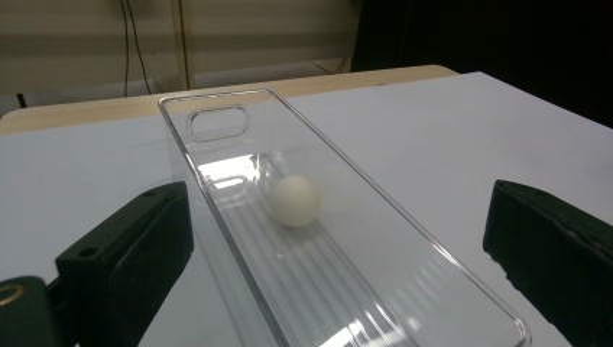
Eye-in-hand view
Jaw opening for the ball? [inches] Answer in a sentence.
The ball is roughly 1.5 inches across.

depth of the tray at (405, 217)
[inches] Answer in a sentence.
The distance from the camera to the tray at (405, 217) comes out to 7.1 inches.

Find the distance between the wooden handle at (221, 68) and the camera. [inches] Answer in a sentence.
This photo doesn't show any wooden handle.

